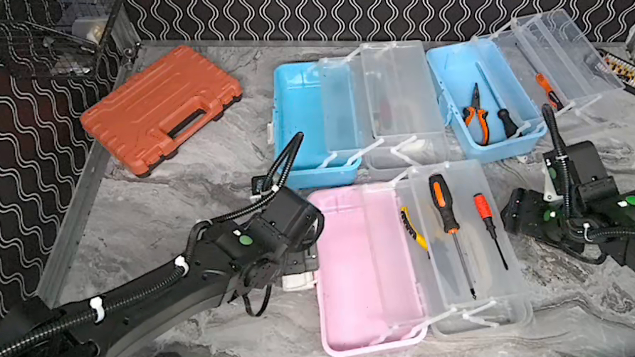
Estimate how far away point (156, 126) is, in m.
1.016
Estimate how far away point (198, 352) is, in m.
0.818
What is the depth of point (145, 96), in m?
1.063
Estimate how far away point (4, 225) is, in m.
0.823
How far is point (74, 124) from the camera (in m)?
1.027
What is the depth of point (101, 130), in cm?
101.2
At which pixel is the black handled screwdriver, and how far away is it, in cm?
(510, 127), 104.1 cm
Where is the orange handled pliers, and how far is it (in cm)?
(477, 109), 109.5 cm
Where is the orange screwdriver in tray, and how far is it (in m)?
(543, 82), 1.035 m
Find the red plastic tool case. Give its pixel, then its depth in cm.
(144, 121), 102.8 cm
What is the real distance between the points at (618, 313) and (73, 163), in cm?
101.3
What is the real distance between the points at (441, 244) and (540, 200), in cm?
17.3
